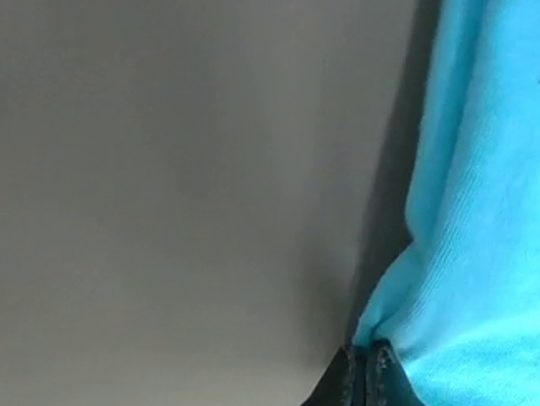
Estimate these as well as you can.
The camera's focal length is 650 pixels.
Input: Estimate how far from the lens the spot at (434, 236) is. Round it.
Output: around 13 centimeters
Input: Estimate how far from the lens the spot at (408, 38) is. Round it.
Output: around 11 centimeters
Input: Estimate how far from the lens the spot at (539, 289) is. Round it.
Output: around 14 centimeters
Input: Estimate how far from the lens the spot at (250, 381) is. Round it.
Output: around 15 centimeters
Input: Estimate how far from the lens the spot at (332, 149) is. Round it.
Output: around 12 centimeters
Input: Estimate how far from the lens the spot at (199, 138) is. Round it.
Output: around 12 centimeters
